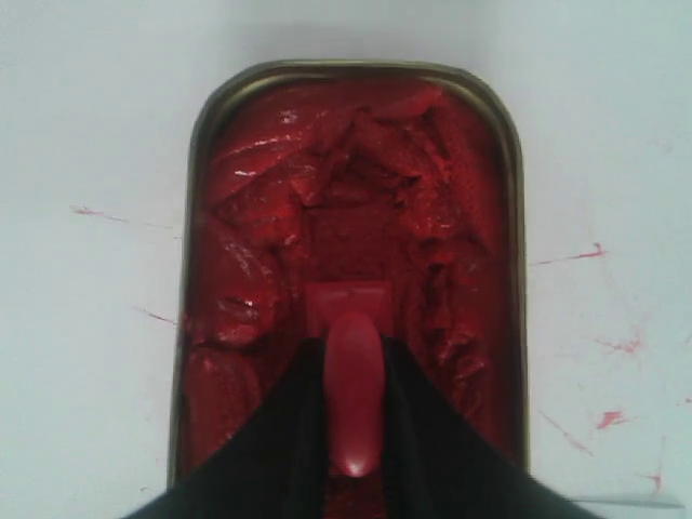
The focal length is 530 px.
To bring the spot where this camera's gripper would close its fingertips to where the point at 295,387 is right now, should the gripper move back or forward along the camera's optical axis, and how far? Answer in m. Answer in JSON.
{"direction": "back", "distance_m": 0.027}

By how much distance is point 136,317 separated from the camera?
0.182m

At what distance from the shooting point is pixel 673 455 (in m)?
0.168

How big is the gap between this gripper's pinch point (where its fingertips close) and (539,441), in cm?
8.7

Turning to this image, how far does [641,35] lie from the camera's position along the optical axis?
6.46 inches

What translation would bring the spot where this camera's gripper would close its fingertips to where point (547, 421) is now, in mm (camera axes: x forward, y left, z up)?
(52, -63, -27)

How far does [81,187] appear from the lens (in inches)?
7.19

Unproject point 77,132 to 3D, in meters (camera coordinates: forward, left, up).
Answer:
(0.182, 0.090, 0.035)

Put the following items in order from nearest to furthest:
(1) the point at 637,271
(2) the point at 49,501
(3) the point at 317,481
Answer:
(3) the point at 317,481, (1) the point at 637,271, (2) the point at 49,501

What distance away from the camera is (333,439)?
0.320ft

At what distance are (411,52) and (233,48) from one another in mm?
59

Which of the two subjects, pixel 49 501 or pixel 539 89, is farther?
pixel 49 501

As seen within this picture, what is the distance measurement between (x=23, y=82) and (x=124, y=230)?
2.43 inches

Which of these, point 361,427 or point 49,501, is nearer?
point 361,427

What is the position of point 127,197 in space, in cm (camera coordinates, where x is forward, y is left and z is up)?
(18.1, 7.3, 1.3)

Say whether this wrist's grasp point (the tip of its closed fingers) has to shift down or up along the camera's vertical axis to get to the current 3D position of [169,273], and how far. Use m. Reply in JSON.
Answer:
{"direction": "up", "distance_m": 0.019}

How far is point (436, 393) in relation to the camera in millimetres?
91

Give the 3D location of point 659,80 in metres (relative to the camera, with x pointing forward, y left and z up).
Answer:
(0.164, -0.096, 0.047)

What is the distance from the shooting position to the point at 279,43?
175 mm

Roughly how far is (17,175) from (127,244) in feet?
0.148

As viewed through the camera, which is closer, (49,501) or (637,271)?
(637,271)

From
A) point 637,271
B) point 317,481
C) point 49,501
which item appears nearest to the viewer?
point 317,481

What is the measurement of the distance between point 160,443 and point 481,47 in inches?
6.63

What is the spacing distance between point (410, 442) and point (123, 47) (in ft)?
0.533

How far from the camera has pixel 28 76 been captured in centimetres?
18.4

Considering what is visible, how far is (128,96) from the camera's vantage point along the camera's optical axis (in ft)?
0.592
